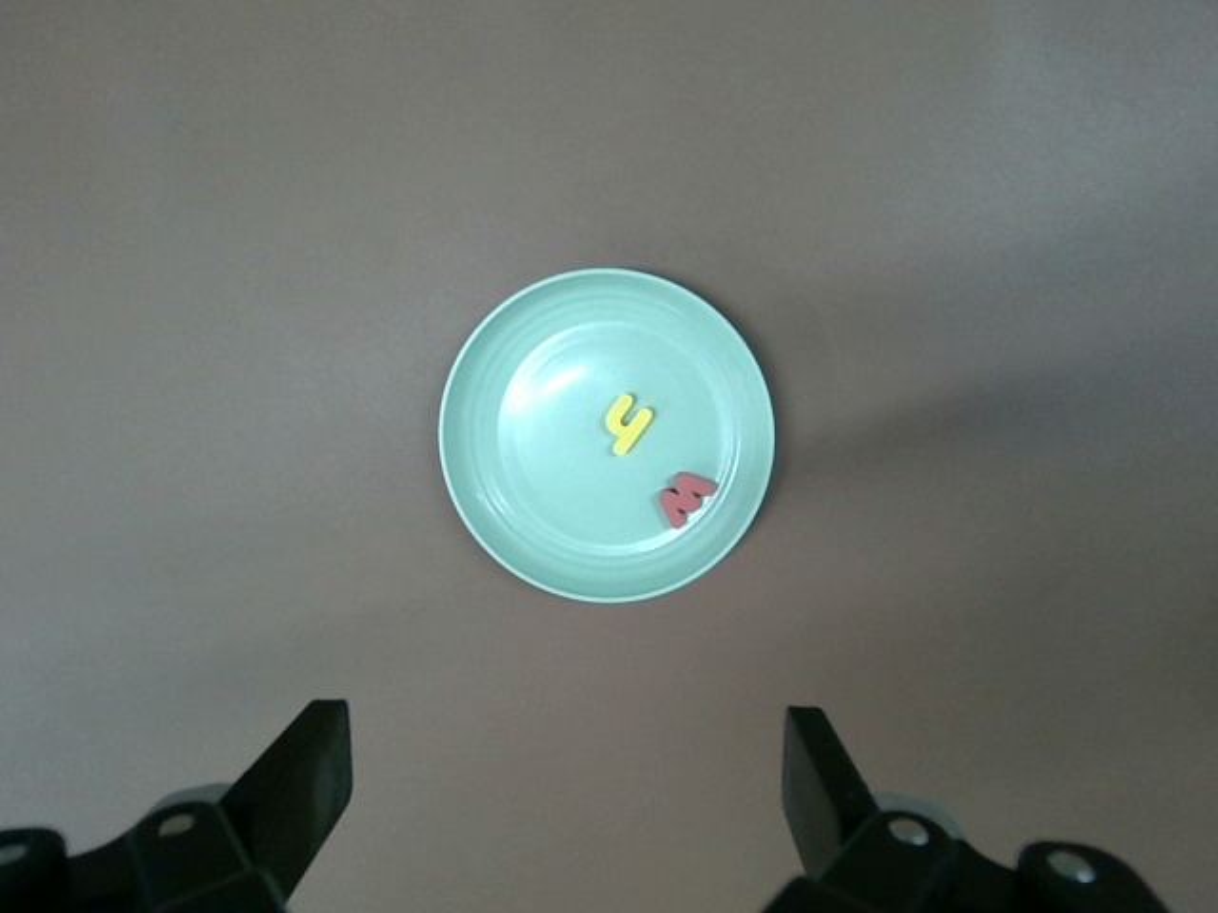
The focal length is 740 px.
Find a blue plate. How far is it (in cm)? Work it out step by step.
Pixel: (606, 413)
Edge pixels: (440, 435), (773, 435)
Span in pixels = 773 - 440 = 333 px
True span ≈ 19.8 cm
Distance from the camera = focal length × true span / span in pixels = 740 × 19.8 / 333 = 44.0 cm
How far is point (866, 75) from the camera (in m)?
0.413
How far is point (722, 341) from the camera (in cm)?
42.5
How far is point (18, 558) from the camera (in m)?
0.510
